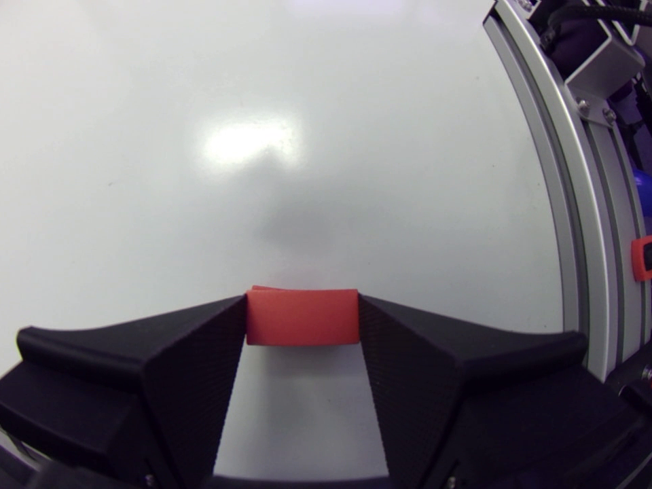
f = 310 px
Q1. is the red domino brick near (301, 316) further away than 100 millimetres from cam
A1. Yes

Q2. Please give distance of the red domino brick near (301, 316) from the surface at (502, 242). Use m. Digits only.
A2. 0.117

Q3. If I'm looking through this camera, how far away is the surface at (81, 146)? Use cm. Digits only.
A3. 14.1

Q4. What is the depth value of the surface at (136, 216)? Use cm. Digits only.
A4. 13.8

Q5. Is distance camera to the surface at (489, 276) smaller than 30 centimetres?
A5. Yes

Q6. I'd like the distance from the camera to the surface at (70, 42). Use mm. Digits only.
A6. 153

